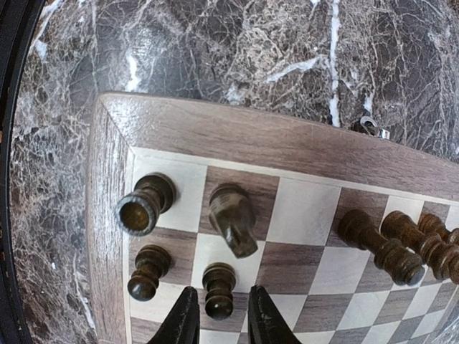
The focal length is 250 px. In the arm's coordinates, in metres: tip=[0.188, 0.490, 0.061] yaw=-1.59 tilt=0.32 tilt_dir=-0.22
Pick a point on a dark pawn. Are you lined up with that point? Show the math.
Dark pawn: pixel (219, 279)
Spot straight below the gripper: (223, 297)
Offset right in the picture ~ -0.002 m
Offset up in the picture ~ 0.006 m
Picture right, in the arm's axes = (cos(yaw), sin(yaw)) = (cos(-1.59), sin(-1.59)) = (-0.019, -1.000)
Picture up, in the arm's axes = (-sin(yaw), cos(yaw)) = (1.000, -0.019)
Move = offset right * picture right + offset up * picture up = -0.002 * (-0.019, -1.000) + 0.006 * (1.000, -0.019) = (0.006, 0.002) m
Goal = tip + move = (0.188, 0.490) + (0.006, 0.002) = (0.194, 0.492) m
Length of the move = sqrt(0.006**2 + 0.002**2) = 0.006 m
Lined up (within 0.02 m)? 0.006 < 0.02, so yes
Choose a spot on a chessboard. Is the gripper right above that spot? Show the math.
Chessboard: pixel (305, 172)
Spot straight below the gripper: (223, 297)
Offset right in the picture ~ 0.036 m
Offset up in the picture ~ 0.050 m
Picture right, in the arm's axes = (cos(yaw), sin(yaw)) = (cos(-1.59), sin(-1.59)) = (-0.019, -1.000)
Picture up, in the arm's axes = (-sin(yaw), cos(yaw)) = (1.000, -0.019)
Move = offset right * picture right + offset up * picture up = 0.036 * (-0.019, -1.000) + 0.050 * (1.000, -0.019) = (0.049, -0.037) m
Goal = tip + move = (0.188, 0.490) + (0.049, -0.037) = (0.237, 0.453) m
Length of the move = sqrt(0.049**2 + (-0.037)**2) = 0.061 m
Lined up (within 0.02 m)? 0.061 >= 0.02, so no
